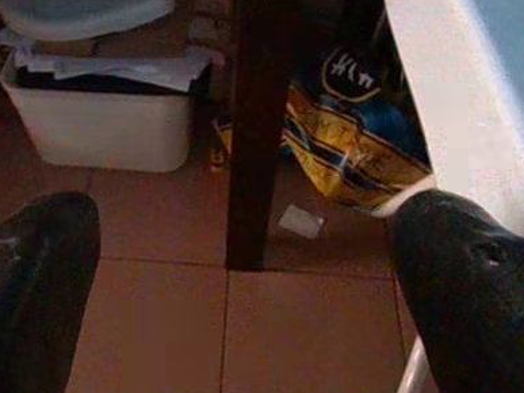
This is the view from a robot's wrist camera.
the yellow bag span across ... 16.6 centimetres.
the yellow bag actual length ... 24.1 centimetres.
